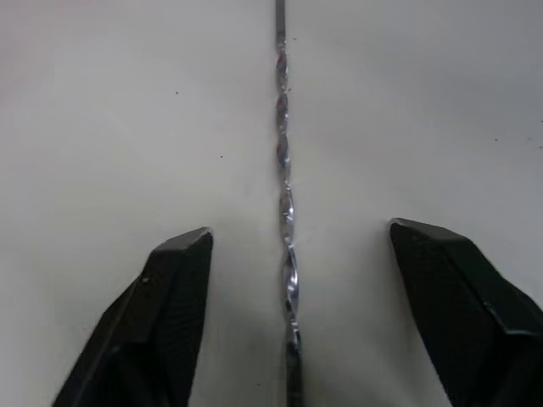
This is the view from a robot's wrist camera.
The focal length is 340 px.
Of the handle at pixel column 283, row 186 and the spot at pixel column 188, row 352, the lower depth value goes to the spot at pixel column 188, row 352.
The spot at pixel column 366, row 216 has a depth from the camera of 10 cm.
The spot at pixel column 370, row 359 is at a depth of 8 cm.
distance from the spot at pixel column 370, row 359 to the handle at pixel column 283, row 186 is roughly 6 cm
